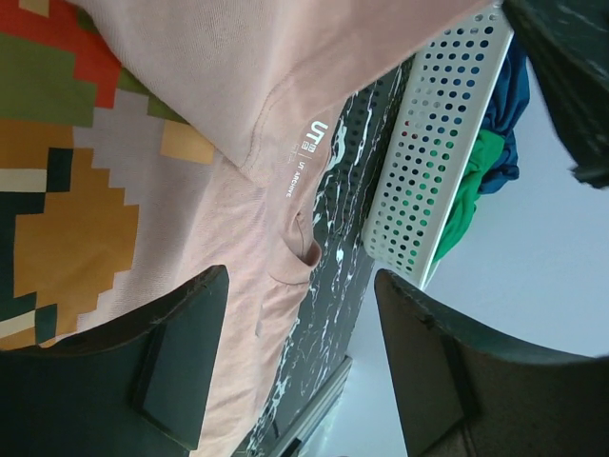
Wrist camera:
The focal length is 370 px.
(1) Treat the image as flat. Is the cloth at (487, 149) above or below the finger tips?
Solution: Above
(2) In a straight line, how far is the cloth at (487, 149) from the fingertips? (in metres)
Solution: About 0.370 m
